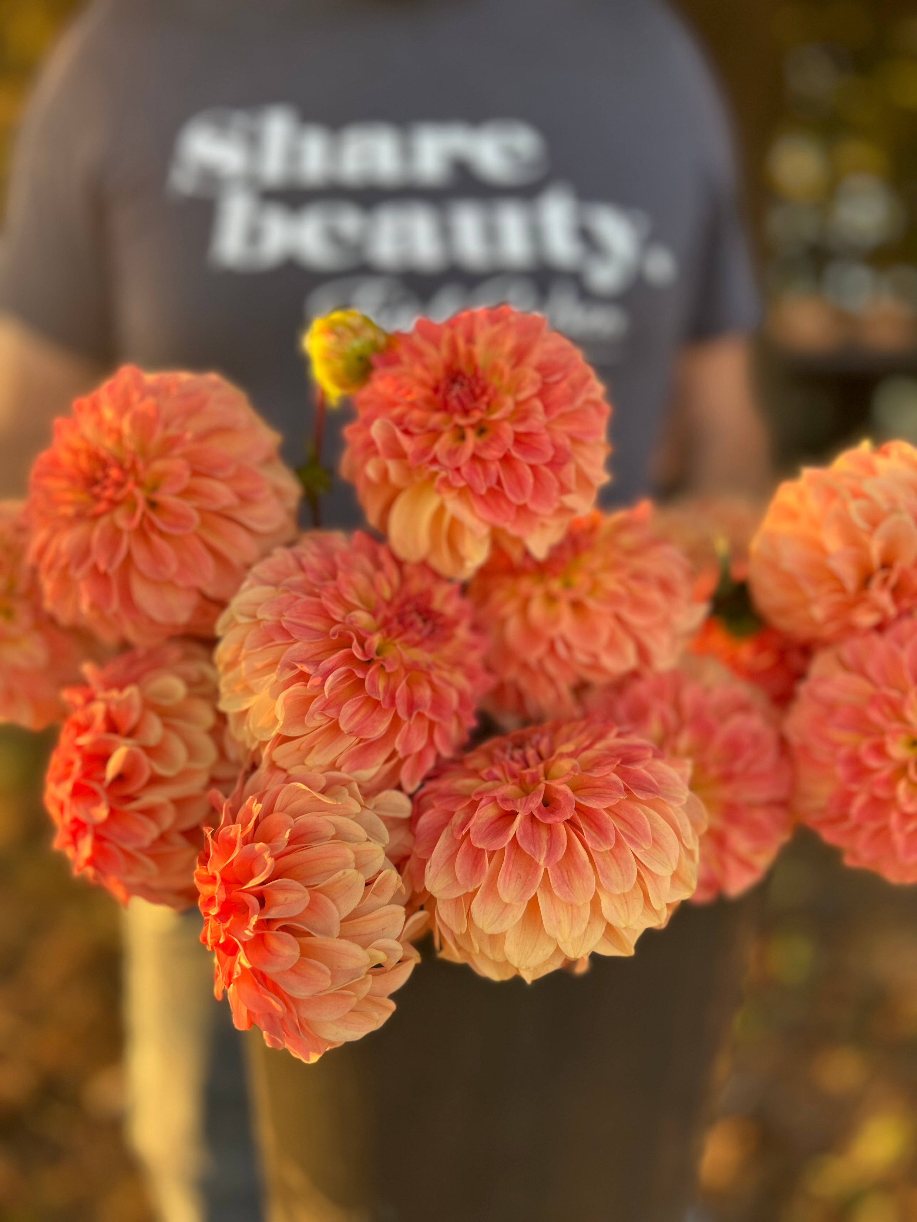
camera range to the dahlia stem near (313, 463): 59.3 centimetres
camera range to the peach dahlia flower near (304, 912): 47.6 centimetres
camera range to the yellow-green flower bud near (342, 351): 55.2 centimetres
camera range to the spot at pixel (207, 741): 55.3 centimetres
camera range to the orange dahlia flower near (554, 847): 49.3 centimetres
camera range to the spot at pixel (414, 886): 51.0 centimetres
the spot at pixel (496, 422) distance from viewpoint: 52.7 centimetres
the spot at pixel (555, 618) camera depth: 55.6 centimetres
